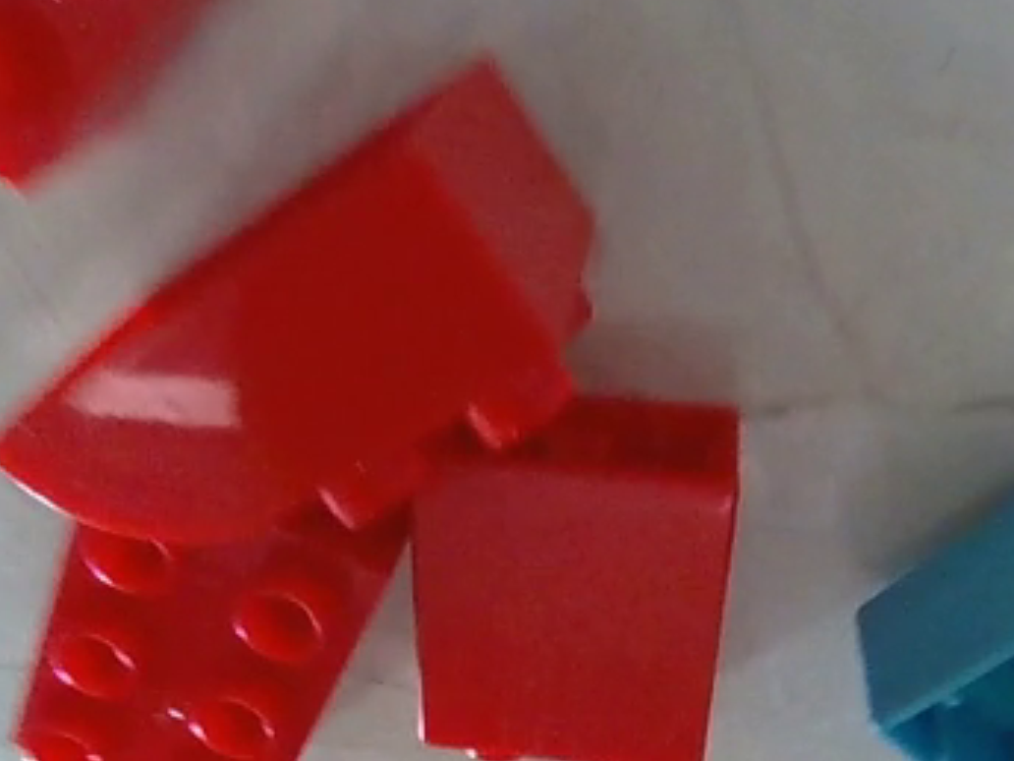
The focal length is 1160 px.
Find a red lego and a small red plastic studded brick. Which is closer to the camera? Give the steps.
Red lego: at (390, 311), depth: about 8.9 cm
Small red plastic studded brick: at (573, 553), depth: about 11.3 cm
Compare the depths: 8.9 < 11.3
Closer to the camera: red lego
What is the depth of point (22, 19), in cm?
8.7
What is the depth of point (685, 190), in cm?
10.9
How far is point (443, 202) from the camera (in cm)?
8.5
